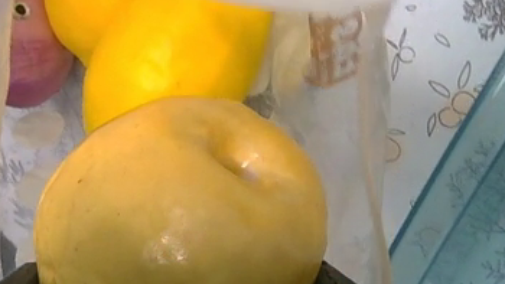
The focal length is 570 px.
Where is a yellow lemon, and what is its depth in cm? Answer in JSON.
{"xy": [178, 43], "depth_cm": 21.5}
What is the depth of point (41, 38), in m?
0.280
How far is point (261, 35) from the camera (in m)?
0.225
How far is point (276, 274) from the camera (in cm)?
12.0
